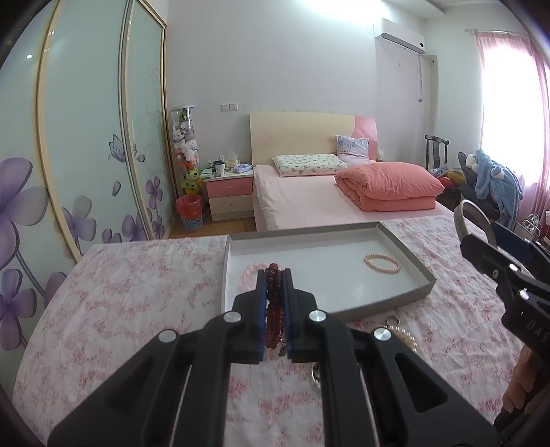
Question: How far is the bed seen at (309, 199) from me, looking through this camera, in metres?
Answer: About 1.387 m.

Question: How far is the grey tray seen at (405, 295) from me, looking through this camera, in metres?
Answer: About 0.247 m.

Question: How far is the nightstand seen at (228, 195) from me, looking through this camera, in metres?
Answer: About 1.970 m.

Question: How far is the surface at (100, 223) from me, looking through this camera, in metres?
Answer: About 0.864 m.

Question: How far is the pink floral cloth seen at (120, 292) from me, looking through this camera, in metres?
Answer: About 0.292 m.

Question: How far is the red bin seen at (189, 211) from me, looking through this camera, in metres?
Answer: About 1.850 m.

